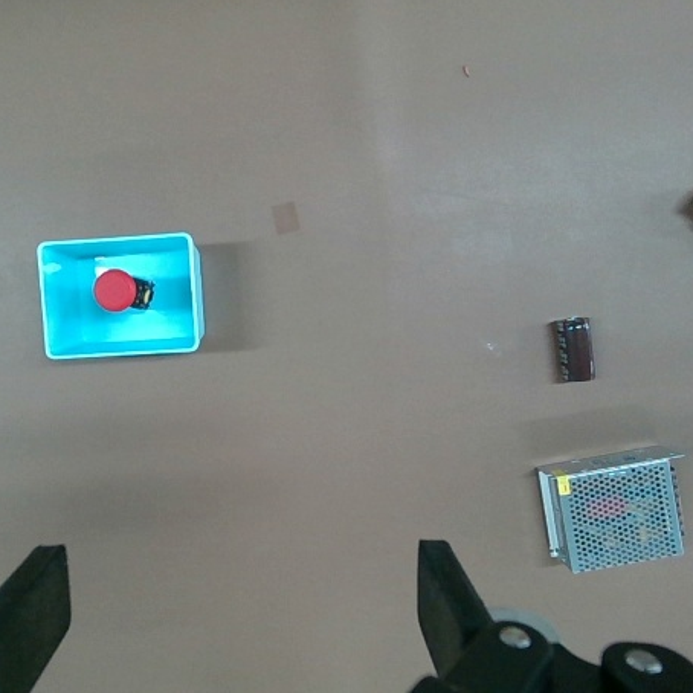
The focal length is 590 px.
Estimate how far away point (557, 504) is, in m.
0.575
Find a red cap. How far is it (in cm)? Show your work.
Position in the image: (115, 289)
Opposite edges: (93, 290), (136, 290)
Apparent size = 136 − 93 = 43 px
Physical size ≈ 3.8 cm
Depth = focal length × physical size / apparent size = 590 × 3.8 / 43 = 52.1 cm
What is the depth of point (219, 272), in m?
0.604
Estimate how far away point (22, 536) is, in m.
0.627
